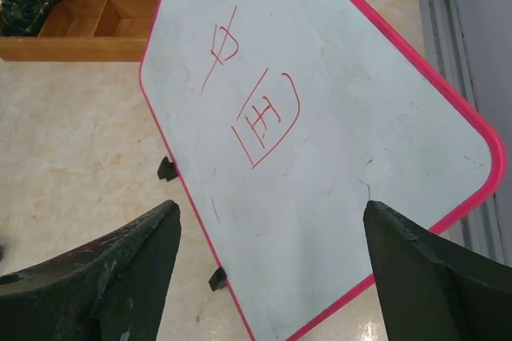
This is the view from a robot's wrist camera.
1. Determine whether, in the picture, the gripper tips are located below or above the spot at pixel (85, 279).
In the picture, the gripper tips are above the spot at pixel (85, 279).
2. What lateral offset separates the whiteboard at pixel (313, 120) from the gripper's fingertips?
It comes to 2.6 centimetres to the right.
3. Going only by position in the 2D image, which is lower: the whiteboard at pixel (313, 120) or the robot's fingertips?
The robot's fingertips are lower in the 2D image.
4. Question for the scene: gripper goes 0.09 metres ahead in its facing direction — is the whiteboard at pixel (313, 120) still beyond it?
Yes.
